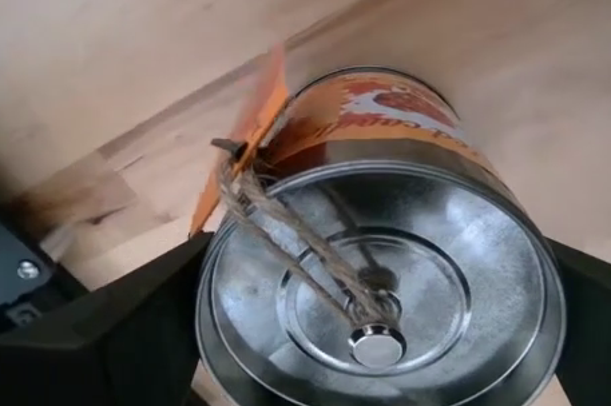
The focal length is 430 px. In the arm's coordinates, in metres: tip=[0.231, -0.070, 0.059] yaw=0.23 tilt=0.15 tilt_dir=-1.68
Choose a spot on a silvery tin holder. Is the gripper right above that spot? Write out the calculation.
Silvery tin holder: at (385, 297)
Where the gripper would land: (371, 255)
Error right in the picture ≈ 0.002 m
Error up in the picture ≈ 0.007 m (measured in the arm's xy plane; from this camera angle, the point appears below the landing spot)
Picture right, in the arm's axes = (cos(yaw), sin(yaw)) = (cos(0.23), sin(0.23)) = (0.974, 0.228)
Picture up, in the arm's axes = (-sin(yaw), cos(yaw)) = (-0.228, 0.974)
Move = error right × picture right + error up × picture up = 0.002 × (0.974, 0.228) + 0.007 × (-0.228, 0.974) = (0.000, 0.007) m
Target = tip + move = (0.231, -0.070) + (0.000, 0.007) = (0.231, -0.063) m
Distance to move = √(0.000² + 0.007²) = 0.007 m
Lined up (within 0.02 m)? 0.007 < 0.02, so yes
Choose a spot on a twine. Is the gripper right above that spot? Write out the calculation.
Twine: at (302, 237)
Where the gripper would land: (371, 255)
Error right in the picture ≈ -0.014 m
Error up in the picture ≈ 0.021 m
Picture right, in the arm's axes = (cos(yaw), sin(yaw)) = (cos(0.23), sin(0.23)) = (0.974, 0.228)
Picture up, in the arm's axes = (-sin(yaw), cos(yaw)) = (-0.228, 0.974)
Move = error right × picture right + error up × picture up = -0.014 × (0.974, 0.228) + 0.021 × (-0.228, 0.974) = (-0.018, 0.017) m
Target = tip + move = (0.231, -0.070) + (-0.018, 0.017) = (0.213, -0.053) m
Distance to move = √((-0.018)² + 0.017²) = 0.025 m
Lined up (within 0.02 m)? 0.025 ≥ 0.02, so no
